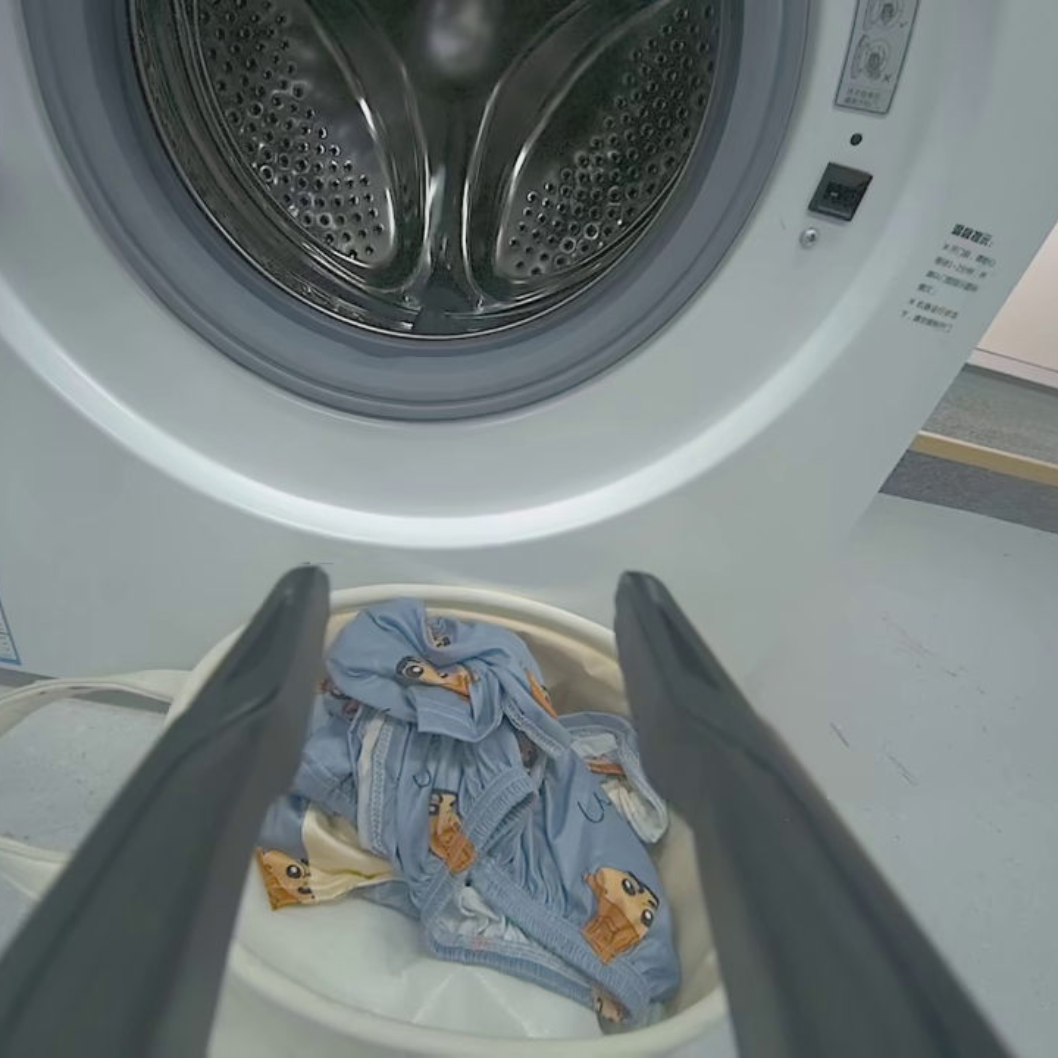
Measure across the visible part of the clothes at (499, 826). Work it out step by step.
Actual size ~ 13.8 cm
Edge pixels: (451, 958), (547, 699)
Size in the image = sqrt((547 - 451)**2 + (958 - 699)**2) = 276 px
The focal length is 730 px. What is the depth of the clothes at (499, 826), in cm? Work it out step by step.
Depth = focal length * actual size / size in the image = 730 * 13.8 / 276 = 36.5 cm
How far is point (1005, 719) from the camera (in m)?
0.808
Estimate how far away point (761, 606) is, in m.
0.467
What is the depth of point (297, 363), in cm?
39.6
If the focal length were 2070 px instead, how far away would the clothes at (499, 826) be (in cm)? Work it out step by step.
Depth = focal length * actual size / size in the image = 2070 * 13.8 / 276 = 103.5 cm
